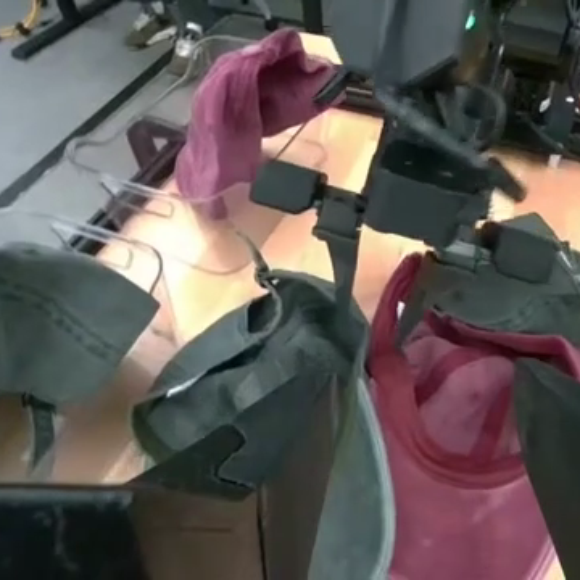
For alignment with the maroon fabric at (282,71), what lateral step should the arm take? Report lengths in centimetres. 8.6 centimetres left
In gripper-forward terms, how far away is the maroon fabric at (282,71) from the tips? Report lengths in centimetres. 41.7 centimetres
